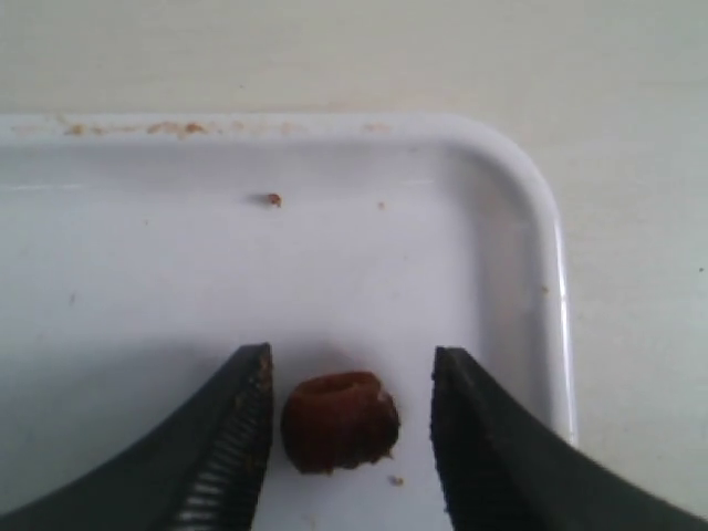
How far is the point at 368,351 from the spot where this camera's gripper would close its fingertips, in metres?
0.016

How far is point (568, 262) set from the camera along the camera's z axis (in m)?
0.143

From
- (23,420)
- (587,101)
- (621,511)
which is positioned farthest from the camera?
(587,101)

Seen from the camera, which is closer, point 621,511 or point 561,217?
point 621,511

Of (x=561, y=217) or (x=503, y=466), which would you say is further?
(x=561, y=217)

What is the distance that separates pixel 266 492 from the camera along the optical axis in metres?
0.129

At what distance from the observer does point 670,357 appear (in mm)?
145

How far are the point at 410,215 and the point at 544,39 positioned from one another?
2.39 inches

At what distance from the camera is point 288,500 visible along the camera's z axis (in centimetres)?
13.0

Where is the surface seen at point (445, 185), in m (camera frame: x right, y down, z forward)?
(0.024, -0.014, 0.138)

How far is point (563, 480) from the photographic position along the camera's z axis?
7.0 centimetres

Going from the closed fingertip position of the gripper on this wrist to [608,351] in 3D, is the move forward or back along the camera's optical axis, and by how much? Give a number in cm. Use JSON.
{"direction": "forward", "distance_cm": 2.3}

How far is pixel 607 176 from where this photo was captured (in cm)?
14.6

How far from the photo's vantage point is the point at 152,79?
135 millimetres

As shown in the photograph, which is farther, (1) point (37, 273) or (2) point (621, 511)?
(1) point (37, 273)

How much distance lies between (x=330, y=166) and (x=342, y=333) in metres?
0.041

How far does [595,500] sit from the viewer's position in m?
0.065

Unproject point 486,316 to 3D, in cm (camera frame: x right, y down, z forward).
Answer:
(3.4, 1.9, 13.8)

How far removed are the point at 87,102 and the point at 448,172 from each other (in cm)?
9.0

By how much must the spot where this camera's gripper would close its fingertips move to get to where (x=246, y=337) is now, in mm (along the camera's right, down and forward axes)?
(-27, -8, 12)

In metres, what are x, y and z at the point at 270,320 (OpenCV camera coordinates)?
(-0.020, 0.019, 0.132)

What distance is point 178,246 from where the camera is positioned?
13.1 cm

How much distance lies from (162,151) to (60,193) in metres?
0.026

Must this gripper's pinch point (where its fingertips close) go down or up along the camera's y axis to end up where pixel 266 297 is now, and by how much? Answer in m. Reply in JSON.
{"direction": "up", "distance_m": 0.018}

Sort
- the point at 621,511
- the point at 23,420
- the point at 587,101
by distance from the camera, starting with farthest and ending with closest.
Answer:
1. the point at 587,101
2. the point at 23,420
3. the point at 621,511

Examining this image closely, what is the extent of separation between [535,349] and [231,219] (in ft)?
0.265
